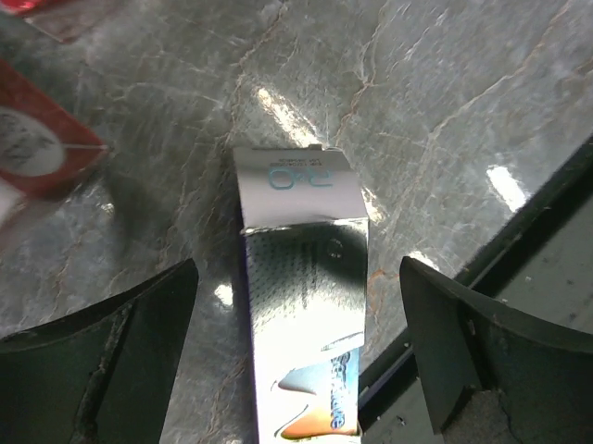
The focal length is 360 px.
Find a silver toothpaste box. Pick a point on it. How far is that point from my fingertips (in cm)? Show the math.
Where the fingertips would meet: pixel (297, 268), depth ≈ 14.9 cm
Silver toothpaste box: pixel (306, 219), depth ≈ 12.8 cm
Forward = object depth - fingertip depth = 12.8 - 14.9 = -2.1 cm
Right of the fingertips ≈ 0.3 cm
Down from the fingertips ≈ -2.0 cm
Straight-line distance = √(forward² + right² + down²) = √((-2.1)² + 0.3² + (-2.0)²) = 2.9 cm
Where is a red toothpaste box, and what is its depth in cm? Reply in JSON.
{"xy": [48, 152], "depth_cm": 10.5}
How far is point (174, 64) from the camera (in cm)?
14.0
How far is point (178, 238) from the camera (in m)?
0.157
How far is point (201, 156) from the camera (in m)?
0.151
